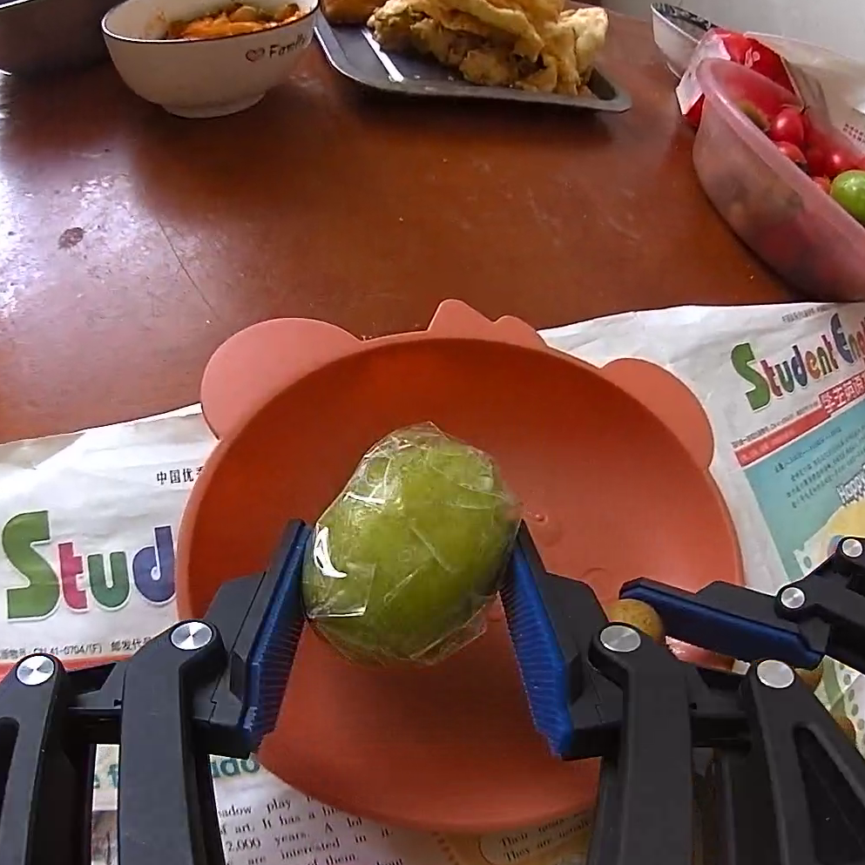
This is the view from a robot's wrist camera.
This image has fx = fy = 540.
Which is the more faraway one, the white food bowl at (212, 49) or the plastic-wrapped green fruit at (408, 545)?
the white food bowl
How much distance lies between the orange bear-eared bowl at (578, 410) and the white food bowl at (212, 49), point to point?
about 0.210 m
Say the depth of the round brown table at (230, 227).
about 0.201 m
